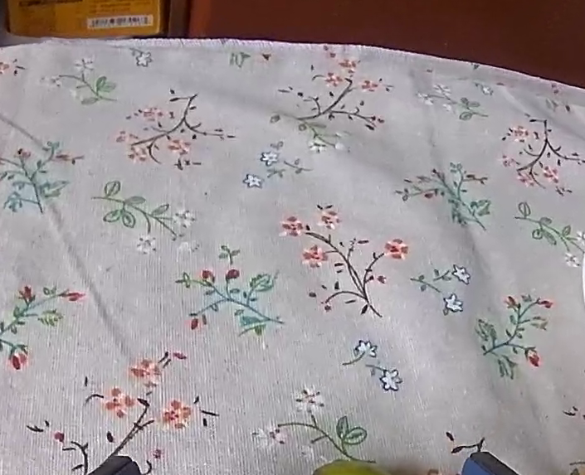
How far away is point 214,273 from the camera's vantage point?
9.61 inches

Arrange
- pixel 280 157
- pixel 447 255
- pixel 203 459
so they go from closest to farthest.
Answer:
1. pixel 203 459
2. pixel 447 255
3. pixel 280 157

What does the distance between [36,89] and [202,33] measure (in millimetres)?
102

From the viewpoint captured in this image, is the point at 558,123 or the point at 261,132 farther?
the point at 558,123

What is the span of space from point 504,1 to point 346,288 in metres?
0.214

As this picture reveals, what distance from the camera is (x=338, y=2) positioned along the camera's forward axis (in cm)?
33.8

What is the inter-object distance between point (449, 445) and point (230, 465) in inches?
3.09

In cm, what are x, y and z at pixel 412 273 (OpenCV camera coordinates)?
(5.1, 1.5, 25.9)

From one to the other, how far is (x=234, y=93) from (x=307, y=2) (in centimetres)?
7.1

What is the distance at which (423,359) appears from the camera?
0.760 feet

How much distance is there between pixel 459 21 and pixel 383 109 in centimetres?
8.2

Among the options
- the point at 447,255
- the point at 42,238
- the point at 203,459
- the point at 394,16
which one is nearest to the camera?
the point at 203,459

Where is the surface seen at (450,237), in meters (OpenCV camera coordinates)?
(0.072, -0.001, 0.278)

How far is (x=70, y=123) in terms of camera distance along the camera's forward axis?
29.0 cm

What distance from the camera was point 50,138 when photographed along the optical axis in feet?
0.923

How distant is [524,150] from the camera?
335mm

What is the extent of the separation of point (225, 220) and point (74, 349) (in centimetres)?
8.7

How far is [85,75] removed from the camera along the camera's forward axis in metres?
0.312

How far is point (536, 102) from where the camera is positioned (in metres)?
0.370

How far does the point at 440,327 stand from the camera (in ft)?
0.792

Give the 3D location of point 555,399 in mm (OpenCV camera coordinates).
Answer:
(108, 64, 232)

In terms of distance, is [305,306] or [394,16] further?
[394,16]
